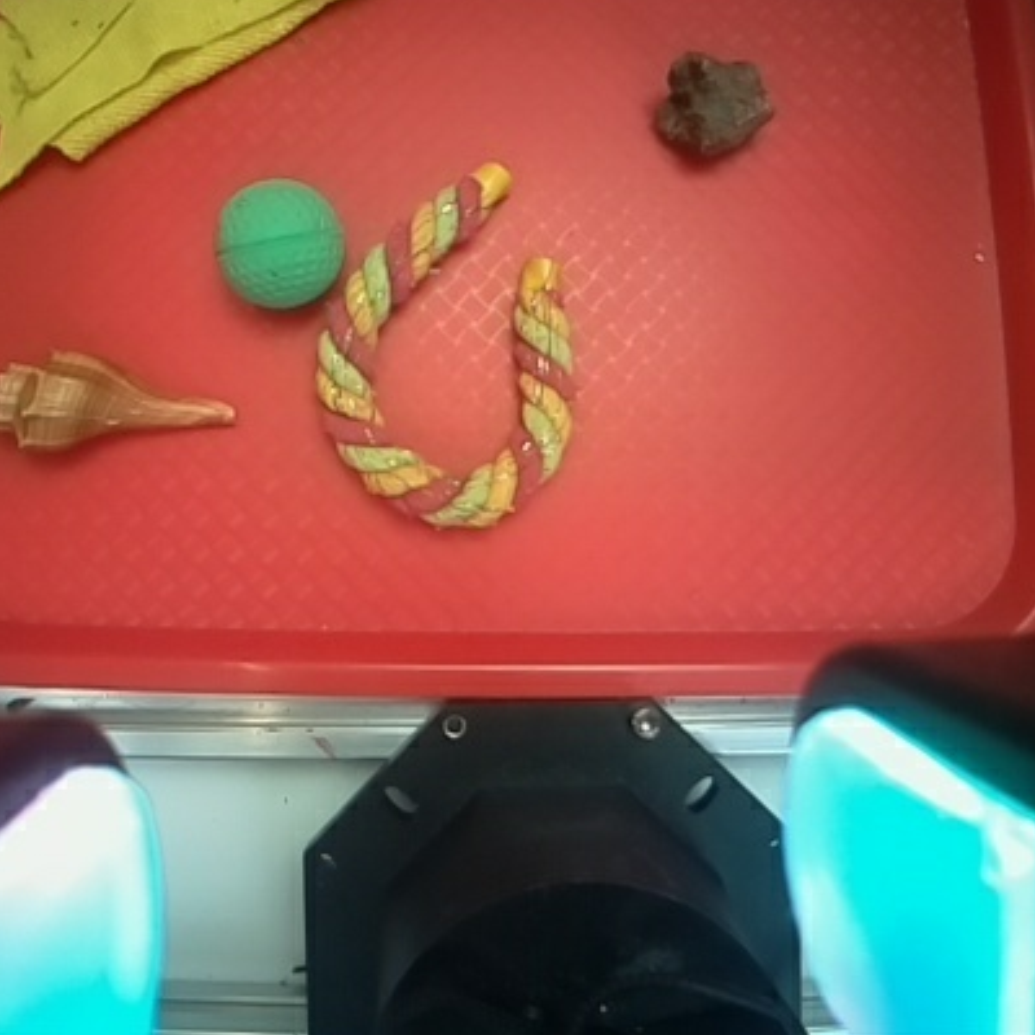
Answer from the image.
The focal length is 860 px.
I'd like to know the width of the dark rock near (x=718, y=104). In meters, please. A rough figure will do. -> 0.03 m.
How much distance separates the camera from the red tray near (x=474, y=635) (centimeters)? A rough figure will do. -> 27 cm.
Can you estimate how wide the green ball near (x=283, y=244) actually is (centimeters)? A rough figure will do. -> 4 cm.
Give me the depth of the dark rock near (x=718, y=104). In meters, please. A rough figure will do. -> 0.26 m.
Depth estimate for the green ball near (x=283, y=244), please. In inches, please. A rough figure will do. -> 10 in.
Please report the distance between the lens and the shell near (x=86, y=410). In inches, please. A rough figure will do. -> 10 in.
